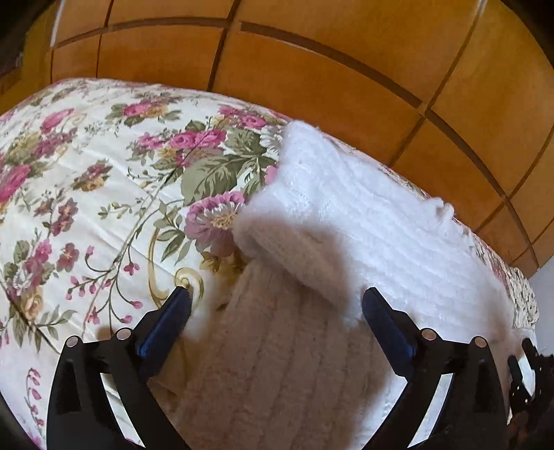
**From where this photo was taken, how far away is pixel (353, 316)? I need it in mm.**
Maybe 115 millimeters.

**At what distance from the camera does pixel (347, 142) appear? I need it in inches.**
Looks like 15.0 inches.

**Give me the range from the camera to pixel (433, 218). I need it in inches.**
About 8.4 inches.

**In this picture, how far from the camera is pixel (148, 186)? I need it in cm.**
Roughly 13.8 centimeters.

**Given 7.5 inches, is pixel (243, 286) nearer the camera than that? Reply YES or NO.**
YES.

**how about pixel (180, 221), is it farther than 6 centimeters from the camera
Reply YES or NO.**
YES.

